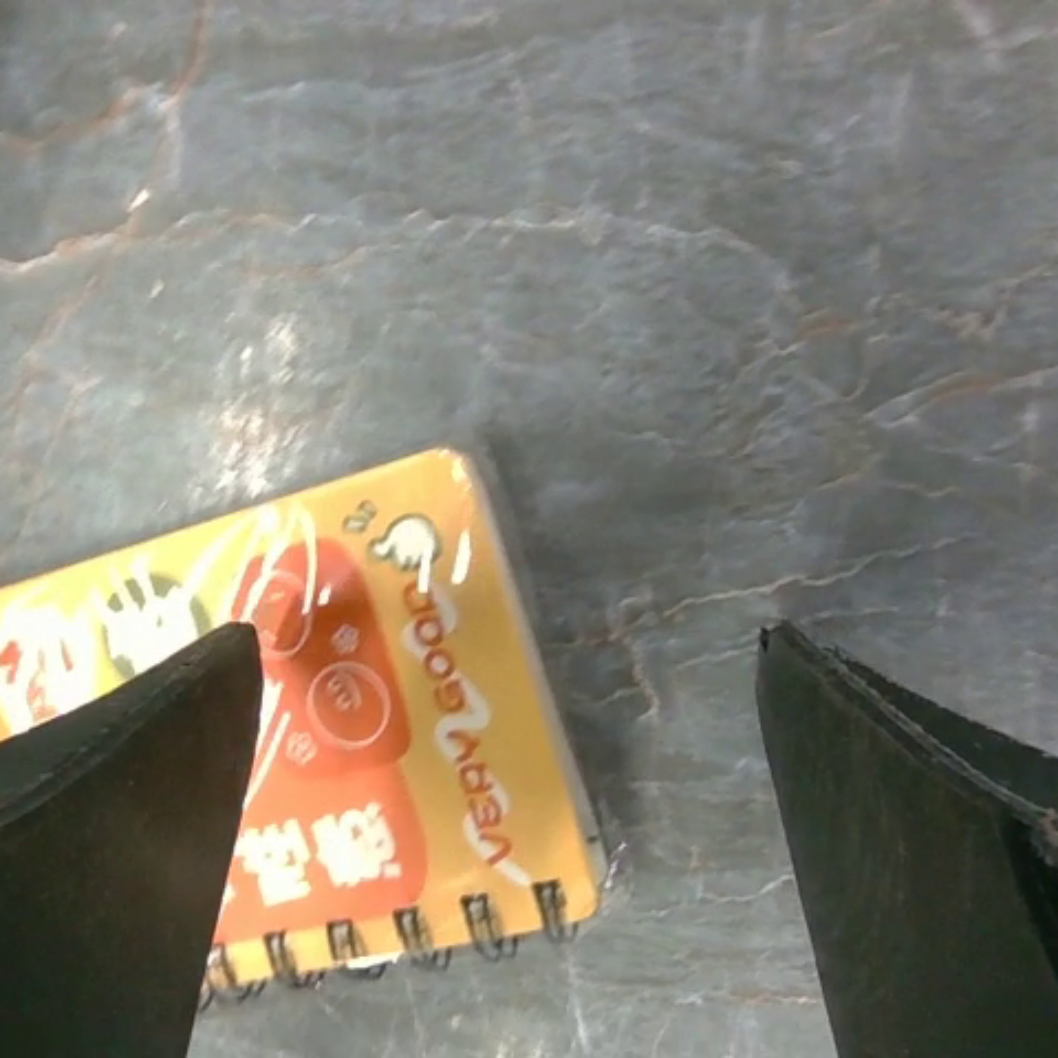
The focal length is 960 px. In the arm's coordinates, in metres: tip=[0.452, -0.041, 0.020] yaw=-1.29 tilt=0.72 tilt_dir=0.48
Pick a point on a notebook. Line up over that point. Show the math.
Notebook: pixel (415, 836)
Spot straight below the gripper: (508, 638)
Offset right in the picture ≈ -0.015 m
Offset up in the picture ≈ -0.034 m
Picture right, in the arm's axes = (cos(yaw), sin(yaw)) = (cos(-1.29), sin(-1.29)) = (0.277, -0.961)
Picture up, in the arm's axes = (-sin(yaw), cos(yaw)) = (0.961, 0.277)
Move = offset right × picture right + offset up × picture up = -0.015 × (0.277, -0.961) + (-0.034) × (0.961, 0.277) = (-0.037, 0.005) m
New position = tip + move = (0.452, -0.041) + (-0.037, 0.005) = (0.415, -0.036) m
Distance to move = √((-0.037)² + 0.005²) = 0.037 m
Lined up before moving (within 0.02 m)? 0.037 ≥ 0.02, so no
